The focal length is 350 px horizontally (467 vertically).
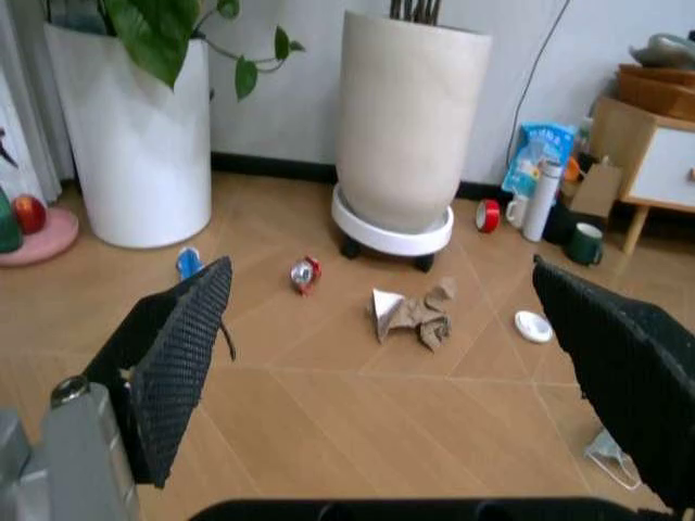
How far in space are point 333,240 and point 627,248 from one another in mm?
1148

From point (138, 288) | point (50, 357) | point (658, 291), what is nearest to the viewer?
point (50, 357)

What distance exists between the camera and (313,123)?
1394 mm

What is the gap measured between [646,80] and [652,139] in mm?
189

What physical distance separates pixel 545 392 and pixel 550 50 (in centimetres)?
104.4

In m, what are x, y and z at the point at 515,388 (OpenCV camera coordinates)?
(0.389, 0.214, 0.783)

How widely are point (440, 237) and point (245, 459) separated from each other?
710mm

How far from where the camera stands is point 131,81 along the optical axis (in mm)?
817

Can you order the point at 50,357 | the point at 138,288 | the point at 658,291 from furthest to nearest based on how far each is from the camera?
1. the point at 658,291
2. the point at 138,288
3. the point at 50,357

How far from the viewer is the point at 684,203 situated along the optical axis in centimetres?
122.7

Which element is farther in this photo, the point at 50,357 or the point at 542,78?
the point at 542,78

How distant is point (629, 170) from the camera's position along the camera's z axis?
1208 millimetres

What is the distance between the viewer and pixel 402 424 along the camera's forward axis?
2.231 ft

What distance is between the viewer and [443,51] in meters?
0.807

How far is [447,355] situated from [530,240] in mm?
706

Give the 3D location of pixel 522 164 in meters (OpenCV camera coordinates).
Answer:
(0.706, -0.288, 1.361)

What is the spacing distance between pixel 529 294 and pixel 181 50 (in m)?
1.063

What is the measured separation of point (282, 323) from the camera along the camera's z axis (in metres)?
0.843

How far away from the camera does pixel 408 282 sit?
1.027 m

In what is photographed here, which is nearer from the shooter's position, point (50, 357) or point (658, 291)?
point (50, 357)

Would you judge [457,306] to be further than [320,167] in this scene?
No

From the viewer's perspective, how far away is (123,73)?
0.806 m

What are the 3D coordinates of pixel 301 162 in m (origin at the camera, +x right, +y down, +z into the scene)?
(-0.175, -0.309, 1.442)
